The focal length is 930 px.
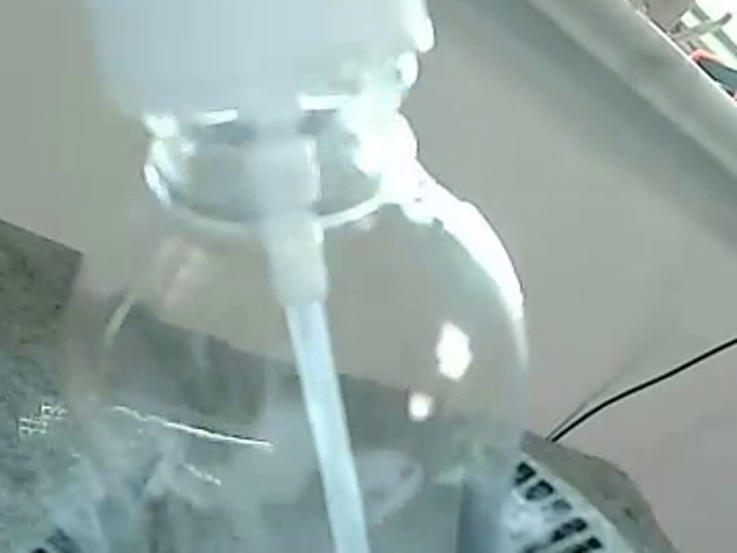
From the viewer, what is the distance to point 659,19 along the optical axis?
1.843ft

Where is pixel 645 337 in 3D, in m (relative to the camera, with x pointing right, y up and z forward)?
(0.194, -0.044, 0.685)

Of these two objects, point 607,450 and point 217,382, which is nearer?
point 217,382

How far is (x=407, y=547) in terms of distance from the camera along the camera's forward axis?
0.104m

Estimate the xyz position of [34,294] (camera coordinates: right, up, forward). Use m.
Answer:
(-0.158, -0.008, 0.426)

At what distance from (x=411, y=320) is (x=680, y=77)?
19.05 inches

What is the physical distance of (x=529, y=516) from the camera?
0.345 feet

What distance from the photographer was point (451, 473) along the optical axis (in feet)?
0.338

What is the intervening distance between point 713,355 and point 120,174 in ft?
1.524

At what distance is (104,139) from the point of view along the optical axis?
0.456 metres

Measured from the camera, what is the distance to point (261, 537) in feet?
0.340

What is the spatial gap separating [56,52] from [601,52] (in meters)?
0.280

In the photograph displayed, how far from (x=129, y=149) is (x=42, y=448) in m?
0.181

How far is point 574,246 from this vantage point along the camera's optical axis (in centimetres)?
61.5

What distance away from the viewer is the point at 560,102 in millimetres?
547

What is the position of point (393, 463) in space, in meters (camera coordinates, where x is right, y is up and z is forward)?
(0.003, -0.020, 0.101)

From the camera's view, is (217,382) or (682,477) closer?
(217,382)

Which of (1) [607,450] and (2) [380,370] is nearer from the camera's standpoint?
(2) [380,370]

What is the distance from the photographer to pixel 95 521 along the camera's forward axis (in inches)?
4.10

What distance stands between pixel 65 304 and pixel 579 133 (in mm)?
310

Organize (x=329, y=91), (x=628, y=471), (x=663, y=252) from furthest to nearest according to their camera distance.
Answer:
(x=628, y=471), (x=663, y=252), (x=329, y=91)

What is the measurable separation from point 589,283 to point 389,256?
56.2 centimetres

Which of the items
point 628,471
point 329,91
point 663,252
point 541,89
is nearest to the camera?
point 329,91
